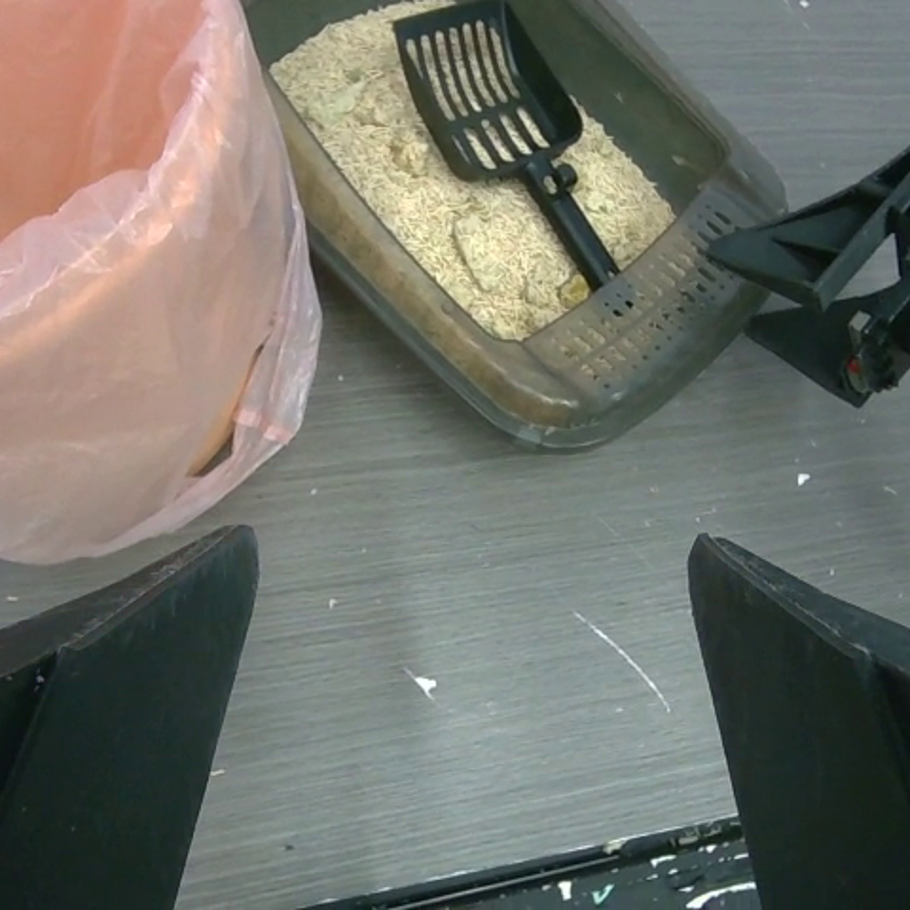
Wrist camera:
**Question:** Any box in view? (Y/N)
**Answer:** Y

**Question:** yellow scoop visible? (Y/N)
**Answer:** N

